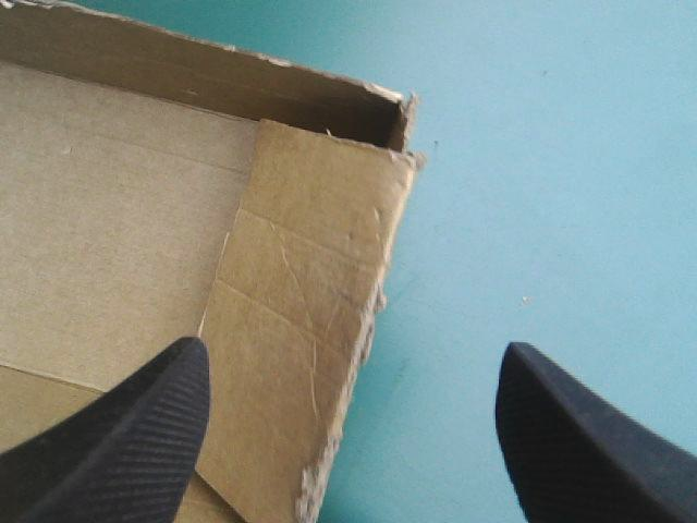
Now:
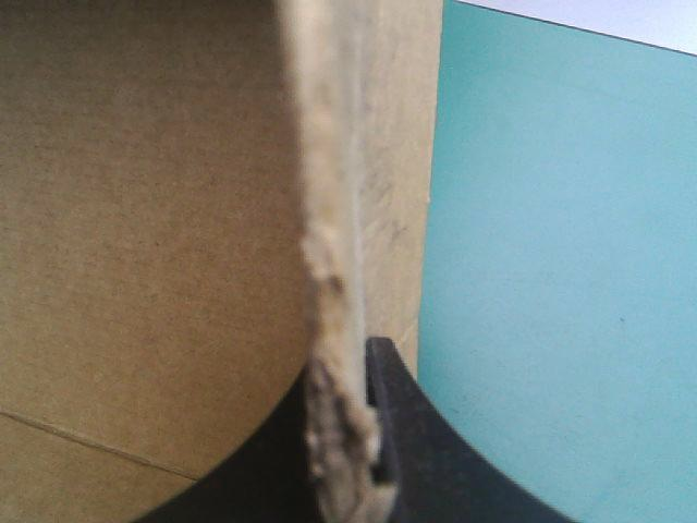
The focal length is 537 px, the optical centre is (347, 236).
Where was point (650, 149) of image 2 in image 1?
out of view
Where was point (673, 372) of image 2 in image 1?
[459, 178]
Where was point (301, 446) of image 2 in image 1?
on the gripper
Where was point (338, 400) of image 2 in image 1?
on the gripper
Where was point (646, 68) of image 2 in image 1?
out of view
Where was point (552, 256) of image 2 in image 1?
[363, 68]
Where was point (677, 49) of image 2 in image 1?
out of view
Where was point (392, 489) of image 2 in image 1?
on the gripper
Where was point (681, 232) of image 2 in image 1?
[485, 47]
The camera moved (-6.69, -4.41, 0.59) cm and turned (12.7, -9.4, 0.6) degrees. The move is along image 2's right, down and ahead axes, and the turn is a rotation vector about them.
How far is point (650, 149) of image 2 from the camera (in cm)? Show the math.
Match in image 1: out of view, so can't triangulate
Estimated depth ≈ 37.6 cm
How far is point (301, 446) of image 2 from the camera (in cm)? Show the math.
Match in image 1: it moves with the camera, so can't triangulate
Estimated depth ≈ 7.7 cm
